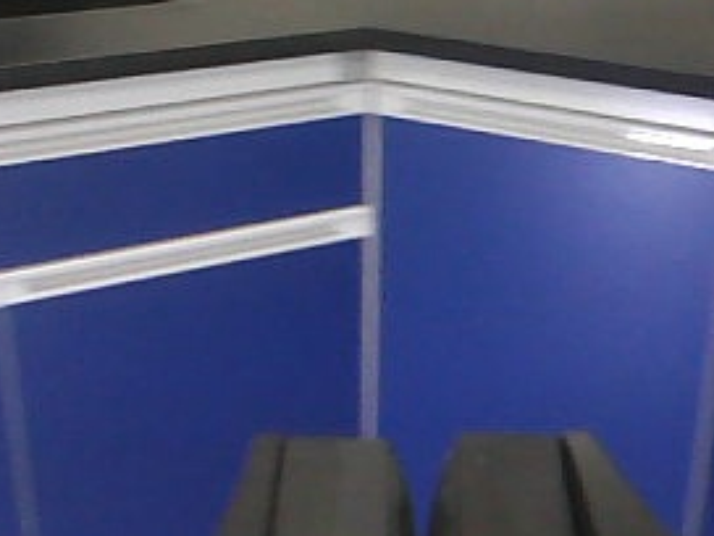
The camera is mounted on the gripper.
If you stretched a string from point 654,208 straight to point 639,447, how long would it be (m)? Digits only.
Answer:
0.27
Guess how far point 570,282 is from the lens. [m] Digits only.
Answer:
1.30
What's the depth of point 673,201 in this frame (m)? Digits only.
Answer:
1.22
